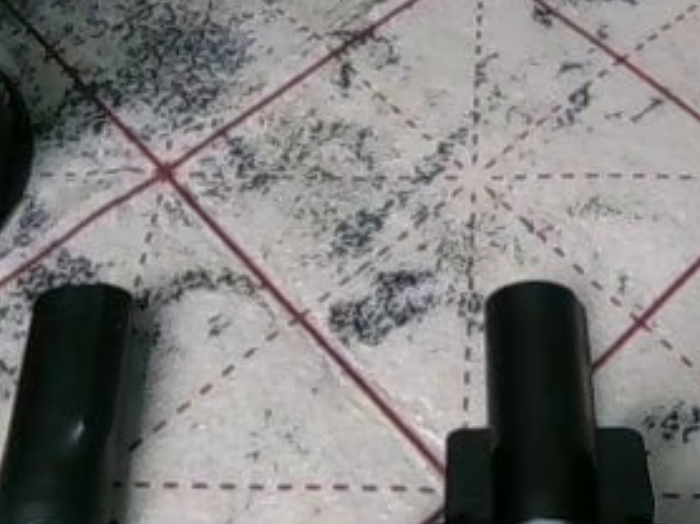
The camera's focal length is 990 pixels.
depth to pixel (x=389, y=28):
25 centimetres.
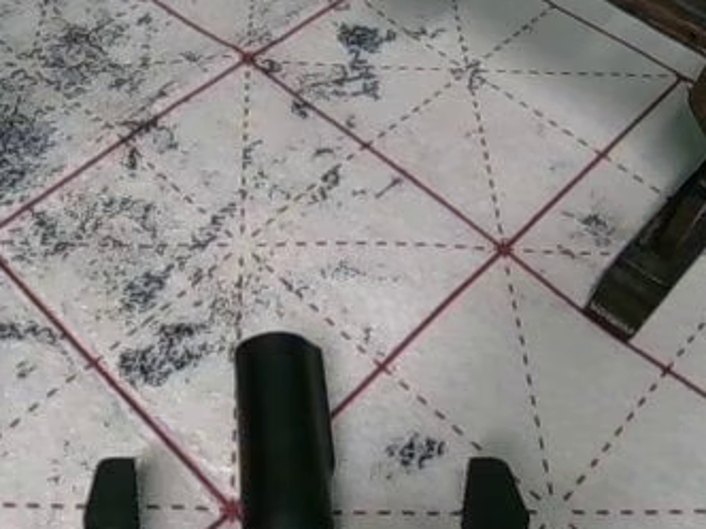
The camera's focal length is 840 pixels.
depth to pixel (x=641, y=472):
20 centimetres.
